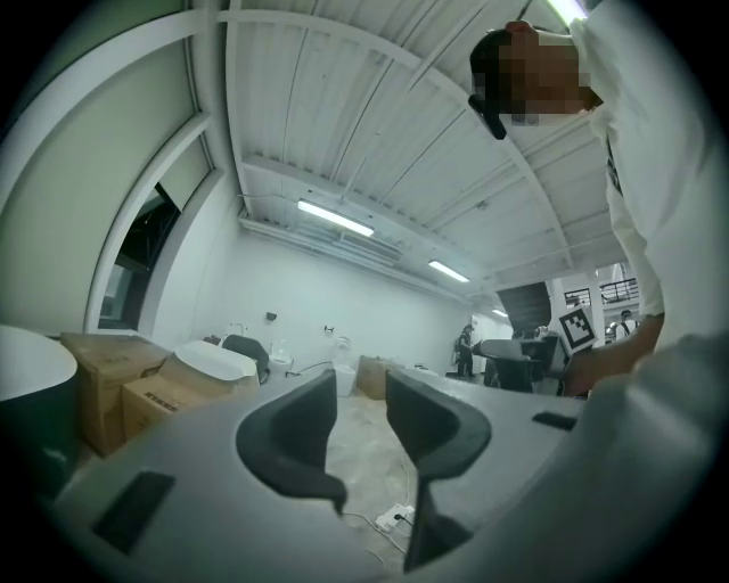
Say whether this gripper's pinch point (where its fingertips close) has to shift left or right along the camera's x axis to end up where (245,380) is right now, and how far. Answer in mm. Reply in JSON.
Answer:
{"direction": "left", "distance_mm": 815}

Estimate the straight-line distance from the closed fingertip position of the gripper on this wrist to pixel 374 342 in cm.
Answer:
378.0

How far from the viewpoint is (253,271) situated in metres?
2.92

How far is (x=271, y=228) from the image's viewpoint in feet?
9.16

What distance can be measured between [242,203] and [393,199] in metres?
2.58

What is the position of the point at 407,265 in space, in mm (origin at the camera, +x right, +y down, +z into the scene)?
(1045, -602, 4077)

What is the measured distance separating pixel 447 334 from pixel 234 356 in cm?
507.1

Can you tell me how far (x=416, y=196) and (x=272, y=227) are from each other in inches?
97.73

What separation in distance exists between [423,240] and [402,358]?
9.162 ft

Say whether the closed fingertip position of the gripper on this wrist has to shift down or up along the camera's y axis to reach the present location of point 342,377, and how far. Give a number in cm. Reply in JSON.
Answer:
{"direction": "down", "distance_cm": 133.9}

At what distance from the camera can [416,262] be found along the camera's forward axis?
3.83m

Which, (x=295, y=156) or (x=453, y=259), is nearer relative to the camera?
(x=295, y=156)

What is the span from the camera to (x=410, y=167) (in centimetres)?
168.1

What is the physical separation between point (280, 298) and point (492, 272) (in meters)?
4.60

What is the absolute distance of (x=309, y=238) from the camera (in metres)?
3.06

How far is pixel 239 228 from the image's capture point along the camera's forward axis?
271.6 cm

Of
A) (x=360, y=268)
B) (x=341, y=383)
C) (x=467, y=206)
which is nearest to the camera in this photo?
(x=467, y=206)

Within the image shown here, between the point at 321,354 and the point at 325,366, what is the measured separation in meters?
0.24

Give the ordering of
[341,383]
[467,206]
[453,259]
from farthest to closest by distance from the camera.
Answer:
[453,259]
[341,383]
[467,206]

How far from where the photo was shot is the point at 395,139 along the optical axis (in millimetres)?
1383

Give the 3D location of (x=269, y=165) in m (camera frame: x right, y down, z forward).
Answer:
(-1.211, -1.594, 1.723)

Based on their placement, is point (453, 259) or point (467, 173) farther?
point (453, 259)

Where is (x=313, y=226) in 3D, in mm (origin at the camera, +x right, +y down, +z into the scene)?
(-982, -1253, 3124)

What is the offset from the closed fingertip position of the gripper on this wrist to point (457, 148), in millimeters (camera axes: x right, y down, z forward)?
(934, -1497, 1198)

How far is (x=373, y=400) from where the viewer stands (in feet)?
8.50

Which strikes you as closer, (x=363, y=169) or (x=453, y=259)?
(x=363, y=169)

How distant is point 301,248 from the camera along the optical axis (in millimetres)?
3357
